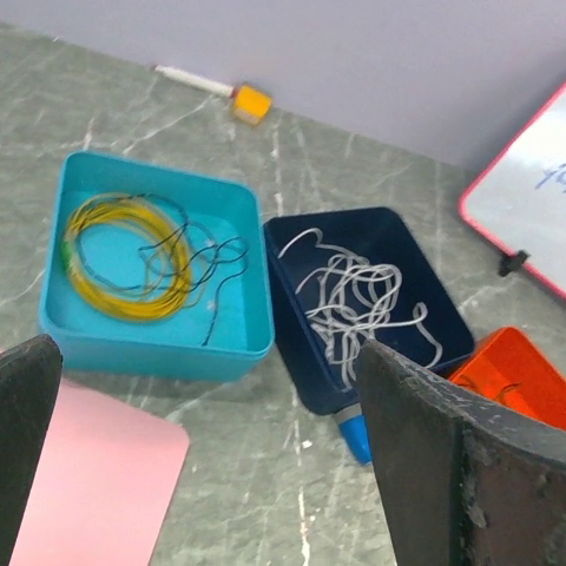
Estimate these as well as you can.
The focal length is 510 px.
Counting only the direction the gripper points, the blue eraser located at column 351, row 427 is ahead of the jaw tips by 10.6 cm.
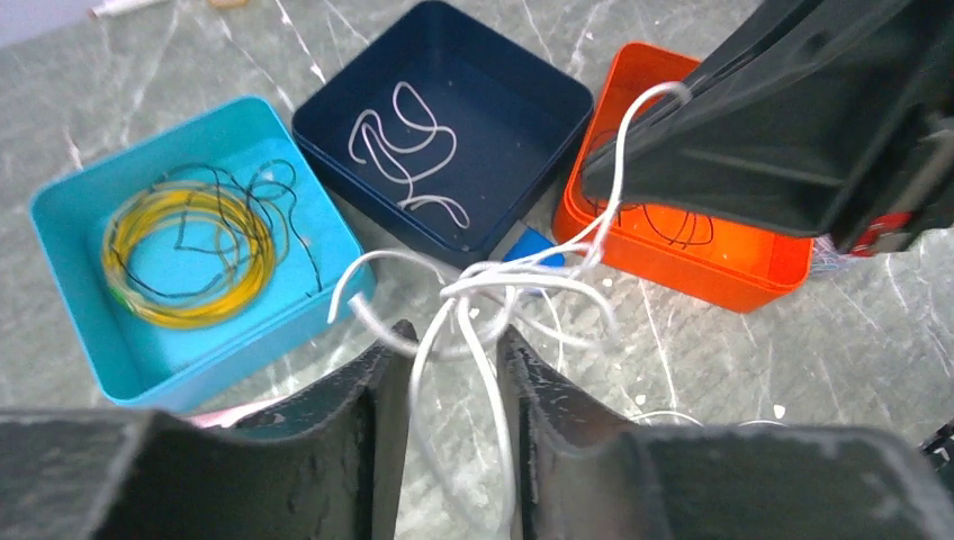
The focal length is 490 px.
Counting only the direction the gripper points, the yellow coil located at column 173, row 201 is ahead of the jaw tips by 21.0 cm.
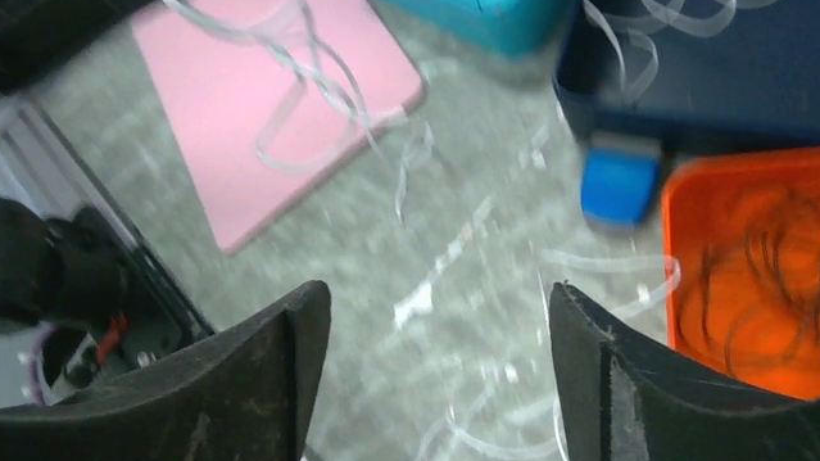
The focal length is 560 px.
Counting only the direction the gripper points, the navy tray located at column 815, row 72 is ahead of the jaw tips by 20.1 cm.
